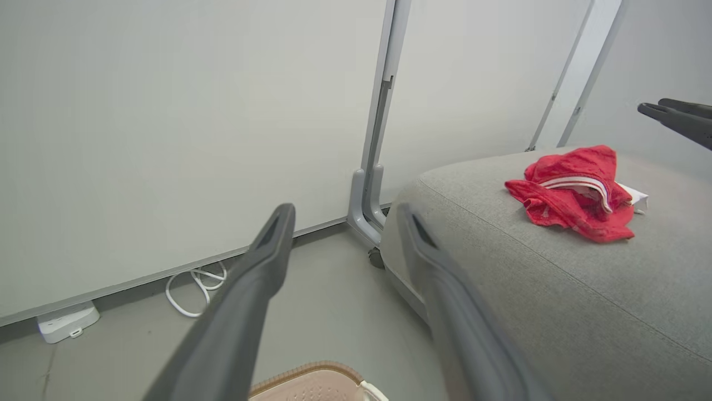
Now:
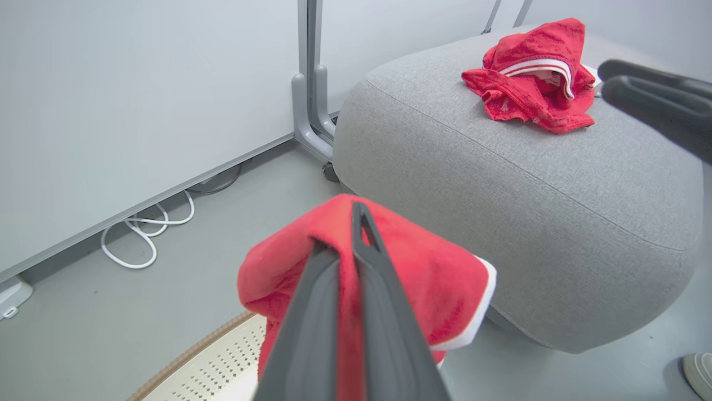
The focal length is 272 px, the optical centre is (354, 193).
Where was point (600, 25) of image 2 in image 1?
[644, 149]
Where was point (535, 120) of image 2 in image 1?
[574, 228]
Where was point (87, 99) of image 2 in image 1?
[204, 169]
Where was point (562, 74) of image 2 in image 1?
[598, 191]
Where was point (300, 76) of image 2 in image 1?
[361, 170]
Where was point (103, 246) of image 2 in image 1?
[167, 290]
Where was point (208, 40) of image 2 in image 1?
[299, 138]
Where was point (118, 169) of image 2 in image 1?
[205, 225]
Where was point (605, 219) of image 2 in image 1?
[652, 329]
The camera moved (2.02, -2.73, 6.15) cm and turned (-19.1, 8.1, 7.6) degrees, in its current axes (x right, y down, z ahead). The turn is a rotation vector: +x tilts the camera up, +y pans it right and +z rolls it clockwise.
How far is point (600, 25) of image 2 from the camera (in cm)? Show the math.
Same point in image 1: (644, 149)
Lens distortion: too large to triangulate
Depth ≈ 97.8 cm
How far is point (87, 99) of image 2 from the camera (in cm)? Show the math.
Same point in image 1: (204, 169)
Lens distortion: too large to triangulate
Depth ≈ 39.3 cm
